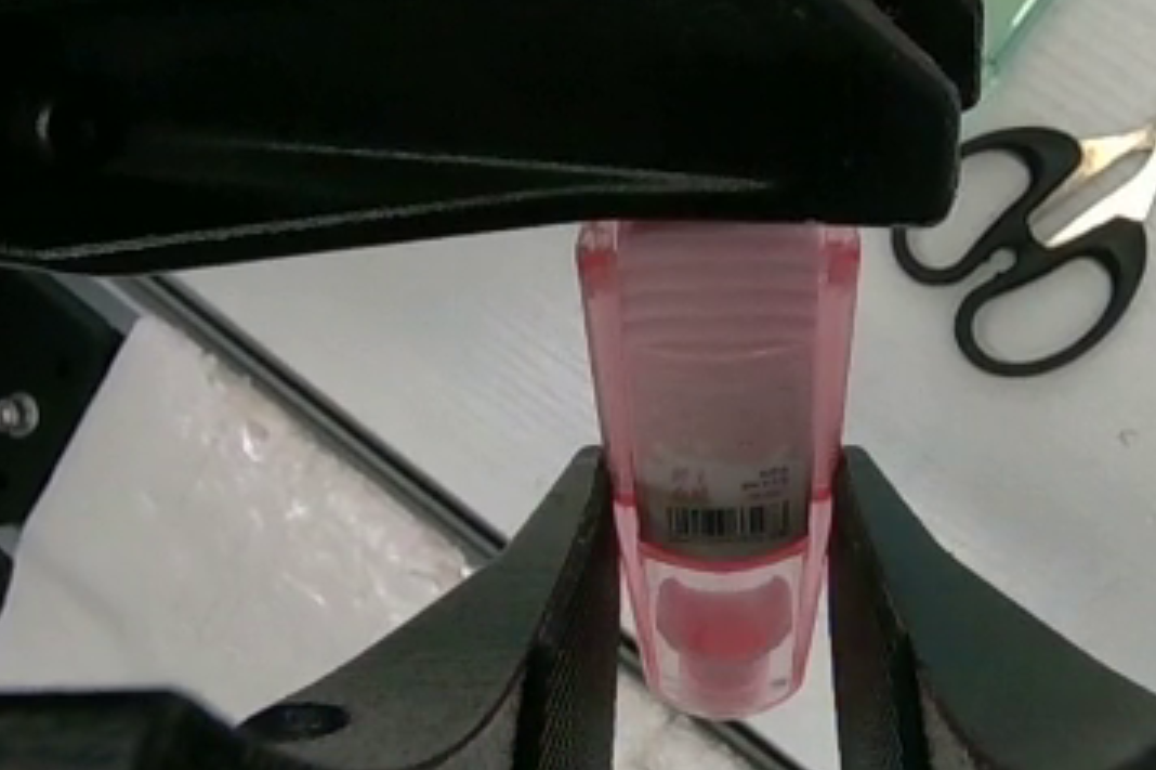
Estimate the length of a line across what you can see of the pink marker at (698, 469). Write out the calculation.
True span ~ 2.4 cm
Opposite edges: (607, 468), (831, 472)
Apparent span = sqrt((831 - 607)**2 + (472 - 468)**2) = 224 px
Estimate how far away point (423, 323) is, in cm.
35.3
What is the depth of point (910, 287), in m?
0.318
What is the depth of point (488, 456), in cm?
34.6
